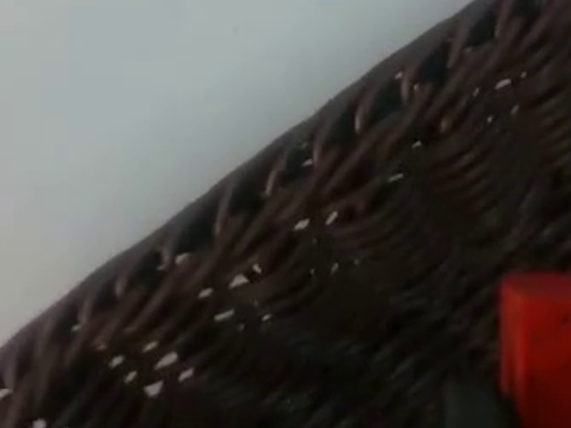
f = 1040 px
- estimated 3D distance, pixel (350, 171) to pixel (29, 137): 122 mm
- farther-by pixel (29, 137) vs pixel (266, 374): 56 mm
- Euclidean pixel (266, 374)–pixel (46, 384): 56 mm
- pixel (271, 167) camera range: 207 mm
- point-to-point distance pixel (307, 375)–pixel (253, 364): 18 mm
